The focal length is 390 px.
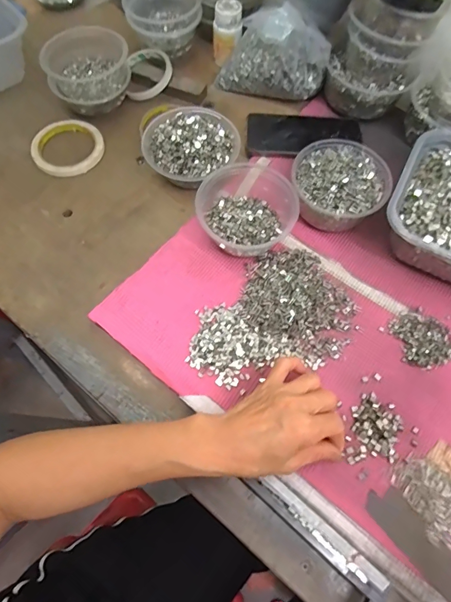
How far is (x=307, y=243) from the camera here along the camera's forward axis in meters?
0.49

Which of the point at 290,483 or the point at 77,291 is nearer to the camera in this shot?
the point at 290,483

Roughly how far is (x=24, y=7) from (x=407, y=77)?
0.66m

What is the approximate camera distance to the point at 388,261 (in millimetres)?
478

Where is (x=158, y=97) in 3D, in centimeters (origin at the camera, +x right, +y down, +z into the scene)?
(-10.1, -30.7, 58.5)

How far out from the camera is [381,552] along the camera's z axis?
0.35m

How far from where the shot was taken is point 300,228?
1.625 ft

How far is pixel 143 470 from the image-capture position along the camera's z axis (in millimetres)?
335

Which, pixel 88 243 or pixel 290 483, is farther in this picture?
pixel 88 243

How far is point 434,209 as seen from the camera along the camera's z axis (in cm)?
42.9

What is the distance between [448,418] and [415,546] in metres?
0.13

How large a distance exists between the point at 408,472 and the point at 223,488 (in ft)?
0.59

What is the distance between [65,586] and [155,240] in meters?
0.43

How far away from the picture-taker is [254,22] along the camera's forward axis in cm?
51.7

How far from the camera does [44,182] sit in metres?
0.54

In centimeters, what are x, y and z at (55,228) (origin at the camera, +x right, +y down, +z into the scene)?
(-21.6, -9.3, 49.4)

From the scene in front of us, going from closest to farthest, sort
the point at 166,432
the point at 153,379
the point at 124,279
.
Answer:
the point at 166,432, the point at 153,379, the point at 124,279

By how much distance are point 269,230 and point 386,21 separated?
293mm

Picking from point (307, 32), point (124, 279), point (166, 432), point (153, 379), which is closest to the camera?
point (166, 432)

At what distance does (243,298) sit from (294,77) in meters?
0.34

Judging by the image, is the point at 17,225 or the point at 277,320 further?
the point at 17,225

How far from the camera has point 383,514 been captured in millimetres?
369

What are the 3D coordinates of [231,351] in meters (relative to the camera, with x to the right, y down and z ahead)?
(0.007, 0.054, 0.425)
